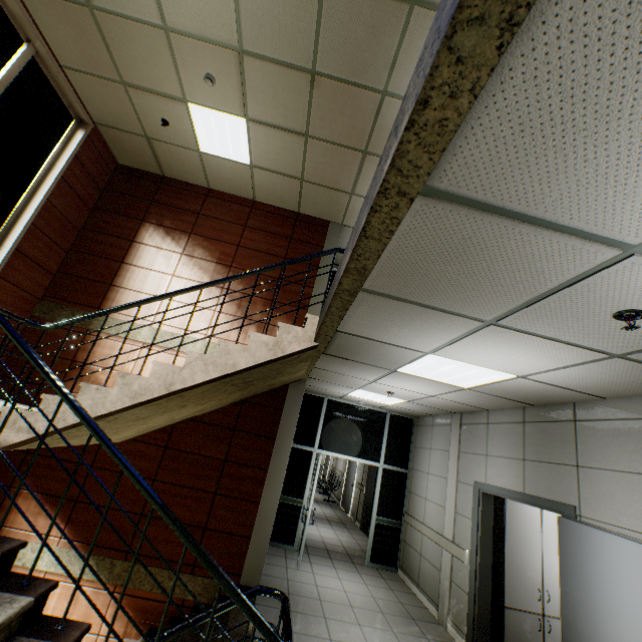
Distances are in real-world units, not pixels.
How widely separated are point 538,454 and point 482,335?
8.73 ft

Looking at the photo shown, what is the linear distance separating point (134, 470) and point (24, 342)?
1289 millimetres

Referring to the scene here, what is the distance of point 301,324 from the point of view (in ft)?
20.8

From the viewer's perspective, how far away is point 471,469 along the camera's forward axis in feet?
17.5

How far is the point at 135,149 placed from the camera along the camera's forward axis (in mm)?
6434

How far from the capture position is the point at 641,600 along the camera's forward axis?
2.35 metres

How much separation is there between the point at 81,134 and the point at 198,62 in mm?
2886

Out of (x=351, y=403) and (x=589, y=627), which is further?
(x=351, y=403)

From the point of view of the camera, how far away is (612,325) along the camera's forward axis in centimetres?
200

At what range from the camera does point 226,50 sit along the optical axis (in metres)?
4.33

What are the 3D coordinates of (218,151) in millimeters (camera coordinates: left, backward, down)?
(1928, -6020, -3170)

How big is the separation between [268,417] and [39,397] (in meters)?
3.78

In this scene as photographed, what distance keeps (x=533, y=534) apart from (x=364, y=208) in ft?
19.5

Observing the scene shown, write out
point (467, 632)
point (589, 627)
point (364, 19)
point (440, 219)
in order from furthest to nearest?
point (467, 632) > point (364, 19) > point (589, 627) > point (440, 219)

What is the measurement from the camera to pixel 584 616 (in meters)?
2.89

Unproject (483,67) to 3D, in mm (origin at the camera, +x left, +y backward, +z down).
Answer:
(-411, -814, -643)

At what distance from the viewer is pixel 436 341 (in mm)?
2895

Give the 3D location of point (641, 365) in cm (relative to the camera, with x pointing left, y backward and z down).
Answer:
(-244, -244, 34)

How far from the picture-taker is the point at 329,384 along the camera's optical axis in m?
6.30

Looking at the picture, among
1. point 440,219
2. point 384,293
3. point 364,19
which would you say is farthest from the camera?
point 364,19

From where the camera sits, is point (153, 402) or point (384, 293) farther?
point (153, 402)

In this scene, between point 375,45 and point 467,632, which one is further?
point 467,632

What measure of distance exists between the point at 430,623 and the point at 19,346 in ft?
21.5
